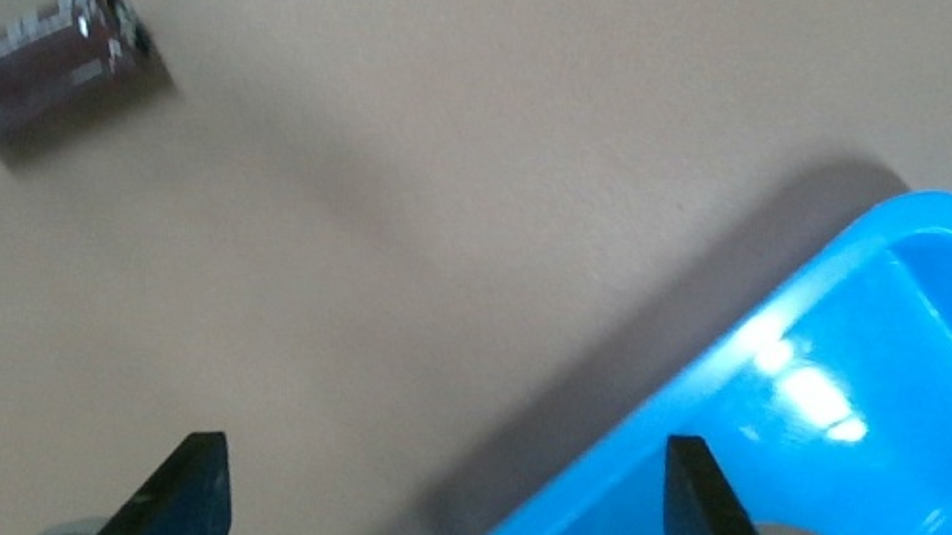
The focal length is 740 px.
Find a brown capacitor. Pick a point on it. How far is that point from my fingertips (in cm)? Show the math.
Where the fingertips would meet: pixel (447, 475), depth: about 16.4 cm
Brown capacitor: pixel (86, 42), depth: about 21.8 cm
Ahead = object depth - fingertip depth = 21.8 - 16.4 = 5.4 cm
Right of the fingertips: about -11.0 cm
Down from the fingertips: about -10.7 cm
Straight-line distance = sqrt(ahead^2 + right^2 + down^2) = sqrt(5.4^2 + (-11.0)^2 + (-10.7)^2) = 16.3 cm
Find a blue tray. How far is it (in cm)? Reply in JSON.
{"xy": [901, 407], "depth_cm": 28.7}
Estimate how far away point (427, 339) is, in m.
0.266
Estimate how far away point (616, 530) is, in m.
0.281
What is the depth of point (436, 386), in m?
0.268
